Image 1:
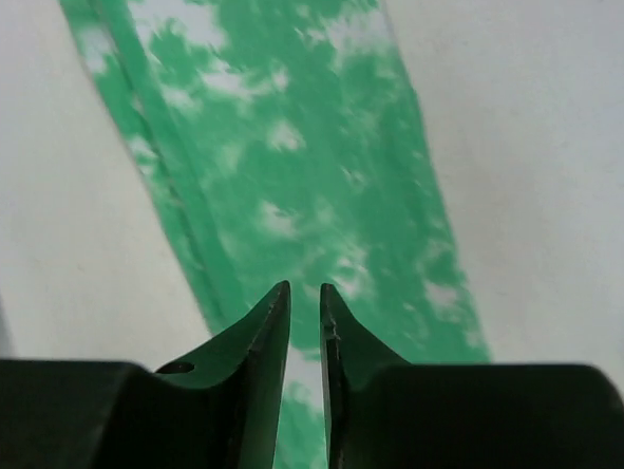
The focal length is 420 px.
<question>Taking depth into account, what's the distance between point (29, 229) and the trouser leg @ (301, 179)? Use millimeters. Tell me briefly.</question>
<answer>Close to 221 millimeters.</answer>
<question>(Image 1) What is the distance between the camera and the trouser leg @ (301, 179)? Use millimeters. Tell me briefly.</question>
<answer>Roughly 305 millimeters.</answer>
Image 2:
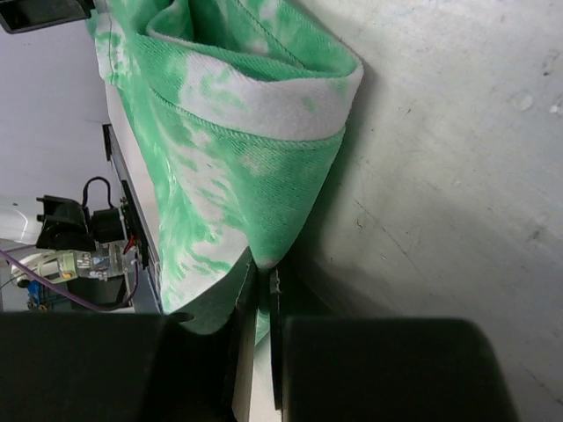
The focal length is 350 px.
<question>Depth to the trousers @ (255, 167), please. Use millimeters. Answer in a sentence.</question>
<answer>The trousers @ (255, 167) sit about 91 millimeters away.</answer>
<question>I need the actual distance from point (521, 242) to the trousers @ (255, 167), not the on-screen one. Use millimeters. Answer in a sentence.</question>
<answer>I get 62 millimeters.</answer>
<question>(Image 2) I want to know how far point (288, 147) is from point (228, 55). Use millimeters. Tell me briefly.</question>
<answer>roughly 28 millimeters</answer>
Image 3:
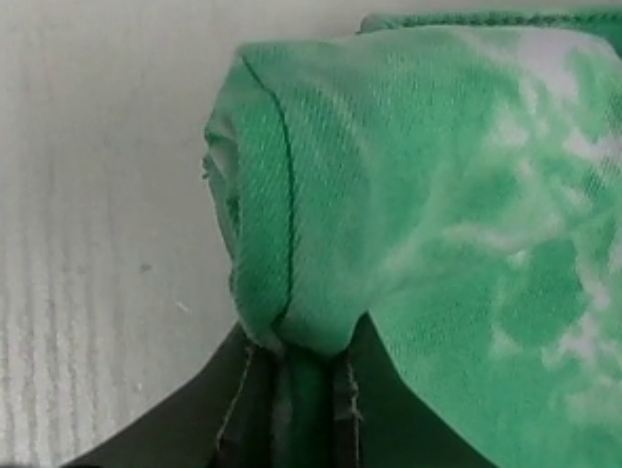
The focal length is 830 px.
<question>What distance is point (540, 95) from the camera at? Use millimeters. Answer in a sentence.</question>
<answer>I'd say 134 millimeters.</answer>
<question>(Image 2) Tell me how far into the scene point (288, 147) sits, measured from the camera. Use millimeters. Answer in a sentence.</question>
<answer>I'd say 86 millimeters.</answer>
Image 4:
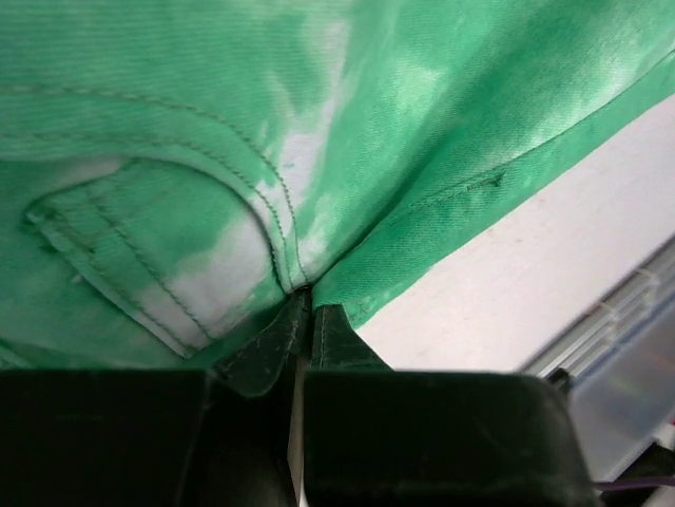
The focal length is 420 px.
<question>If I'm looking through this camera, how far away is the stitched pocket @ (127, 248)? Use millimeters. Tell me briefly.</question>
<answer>113 millimeters.</answer>
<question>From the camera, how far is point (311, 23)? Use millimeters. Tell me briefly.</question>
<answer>Roughly 106 millimeters.</answer>
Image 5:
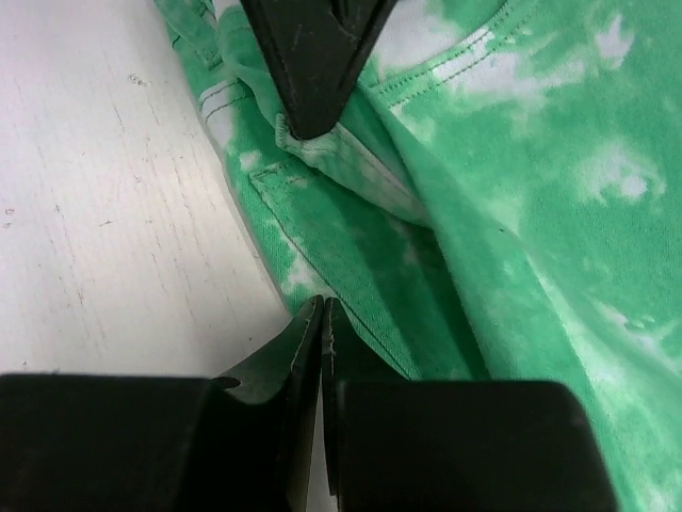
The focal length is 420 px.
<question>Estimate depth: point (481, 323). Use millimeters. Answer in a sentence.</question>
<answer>I'd estimate 125 millimeters.</answer>
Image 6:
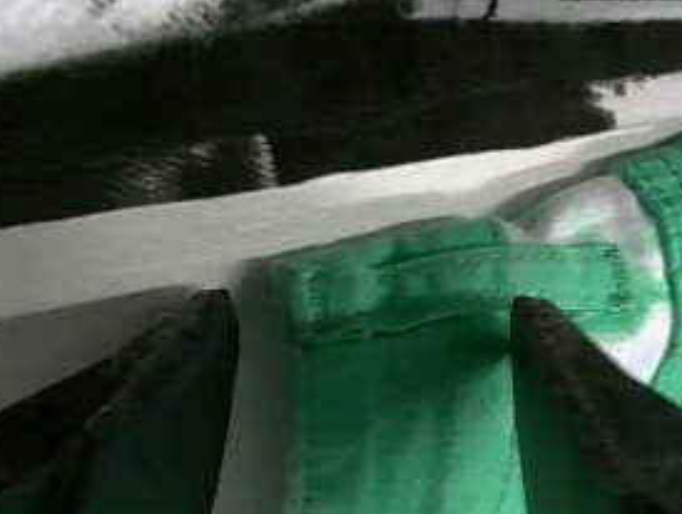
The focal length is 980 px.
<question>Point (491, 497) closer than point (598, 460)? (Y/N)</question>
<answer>N.</answer>
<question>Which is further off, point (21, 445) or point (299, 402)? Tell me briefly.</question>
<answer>Probably point (299, 402).</answer>
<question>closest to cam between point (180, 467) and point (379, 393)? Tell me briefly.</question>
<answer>Point (180, 467), I think.</answer>
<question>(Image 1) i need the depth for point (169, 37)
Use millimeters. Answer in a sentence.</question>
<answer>I'd say 332 millimeters.</answer>
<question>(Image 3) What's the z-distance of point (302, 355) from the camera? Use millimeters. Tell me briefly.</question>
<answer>Looks like 115 millimeters.</answer>
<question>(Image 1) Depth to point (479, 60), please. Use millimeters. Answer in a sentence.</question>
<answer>The camera is 322 millimeters from point (479, 60).</answer>
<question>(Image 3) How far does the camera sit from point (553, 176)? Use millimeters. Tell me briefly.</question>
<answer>Around 142 millimeters.</answer>
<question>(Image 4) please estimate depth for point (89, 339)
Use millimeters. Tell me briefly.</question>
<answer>Looks like 121 millimeters.</answer>
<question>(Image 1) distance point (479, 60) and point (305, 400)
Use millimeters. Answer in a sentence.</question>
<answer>I get 291 millimeters.</answer>
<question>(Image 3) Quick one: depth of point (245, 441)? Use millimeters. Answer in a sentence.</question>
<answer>That's 92 millimeters.</answer>
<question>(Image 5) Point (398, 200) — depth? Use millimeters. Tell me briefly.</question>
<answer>Estimated at 146 millimeters.</answer>
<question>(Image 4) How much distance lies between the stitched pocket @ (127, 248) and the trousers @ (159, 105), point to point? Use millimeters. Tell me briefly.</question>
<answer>Approximately 40 millimeters.</answer>
